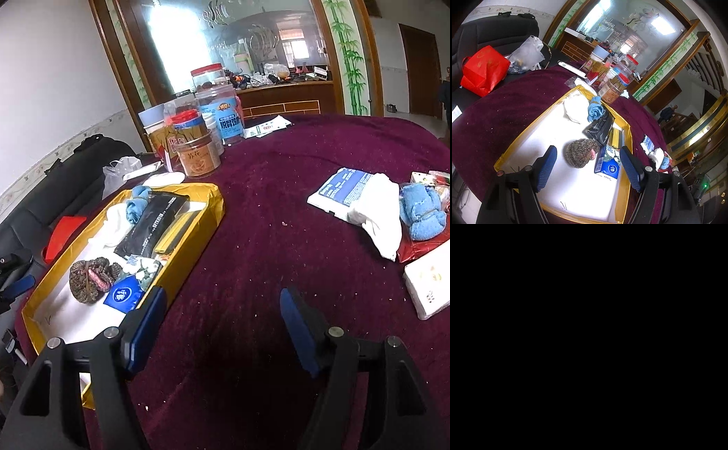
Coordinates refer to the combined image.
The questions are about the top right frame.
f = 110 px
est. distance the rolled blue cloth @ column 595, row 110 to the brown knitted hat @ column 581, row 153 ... 5.8 inches
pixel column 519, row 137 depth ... 5.2 inches
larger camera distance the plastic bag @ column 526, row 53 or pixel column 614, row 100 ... the plastic bag @ column 526, row 53
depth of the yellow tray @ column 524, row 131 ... 5.6 inches
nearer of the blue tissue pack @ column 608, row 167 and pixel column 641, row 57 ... the blue tissue pack @ column 608, row 167
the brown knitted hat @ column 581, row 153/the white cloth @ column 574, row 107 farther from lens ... the white cloth
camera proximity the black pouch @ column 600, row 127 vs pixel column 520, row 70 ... the black pouch @ column 600, row 127
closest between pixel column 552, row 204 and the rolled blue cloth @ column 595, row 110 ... pixel column 552, row 204
